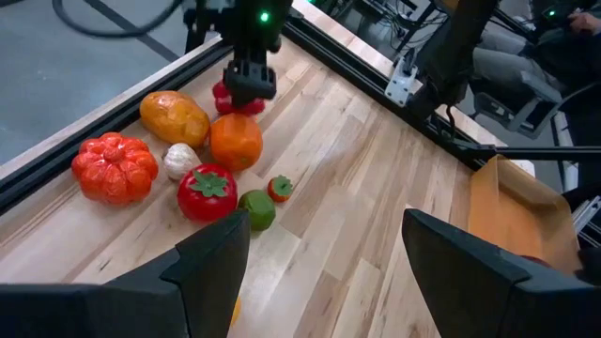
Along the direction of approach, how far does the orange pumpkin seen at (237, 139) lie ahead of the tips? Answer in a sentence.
In the pointing direction, the distance still to close between the jaws and the orange pumpkin seen at (237, 139) is 27.2 cm.
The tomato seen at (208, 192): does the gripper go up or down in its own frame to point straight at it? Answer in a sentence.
To aim directly at the tomato seen at (208, 192), the end effector must shift, in its own frame, down.
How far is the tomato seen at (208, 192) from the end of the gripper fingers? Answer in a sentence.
Measured at the fingertips, my distance to the tomato seen at (208, 192) is 24.4 cm.
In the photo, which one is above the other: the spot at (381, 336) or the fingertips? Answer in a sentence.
The fingertips appear above the spot at (381, 336) in the photo.
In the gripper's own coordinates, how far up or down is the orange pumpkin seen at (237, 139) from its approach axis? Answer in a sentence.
The up/down move of the end effector in its own frame that lines it up with the orange pumpkin seen at (237, 139) is 3.6 cm down.
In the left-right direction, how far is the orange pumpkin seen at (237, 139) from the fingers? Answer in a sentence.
The left-right offset of the orange pumpkin seen at (237, 139) with respect to the end effector is 9.2 cm left.
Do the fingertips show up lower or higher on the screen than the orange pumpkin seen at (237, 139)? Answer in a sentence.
The fingertips are lower in the image.
